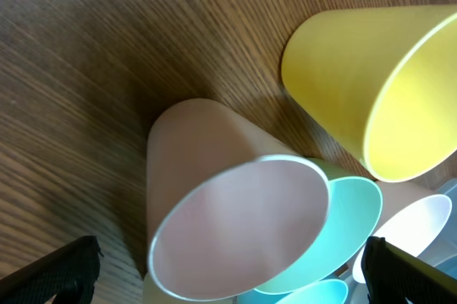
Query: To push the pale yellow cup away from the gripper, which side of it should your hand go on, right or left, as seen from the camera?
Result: left
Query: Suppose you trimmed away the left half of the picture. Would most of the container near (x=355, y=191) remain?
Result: yes
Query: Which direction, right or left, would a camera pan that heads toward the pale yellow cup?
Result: right
